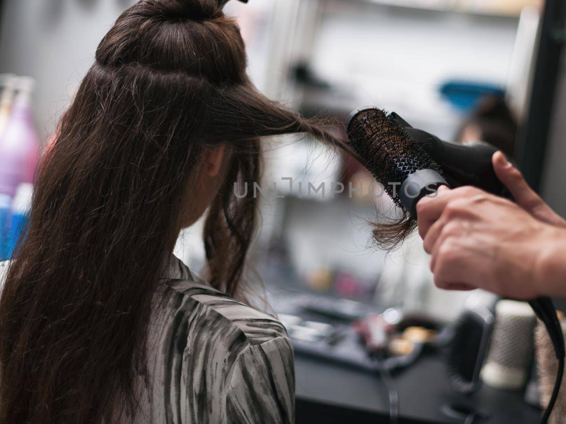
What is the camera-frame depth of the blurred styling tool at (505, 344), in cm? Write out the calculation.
Edge pixels: (520, 301), (501, 389)
Real size parallel to the image plane ≈ 17.4 cm
Size in the image = sqrt((520 - 501)^2 + (389 - 301)^2) = 90 px
Focal length ≈ 570 px
Distance = focal length * real size / size in the image = 570 * 17.4 / 90 = 110.2 cm
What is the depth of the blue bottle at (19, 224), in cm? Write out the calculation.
Edge pixels: (22, 183), (10, 257)
Real size parallel to the image plane ≈ 16.9 cm
Size in the image = sqrt((22 - 10)^2 + (257 - 183)^2) = 75 px
Distance = focal length * real size / size in the image = 570 * 16.9 / 75 = 128.4 cm
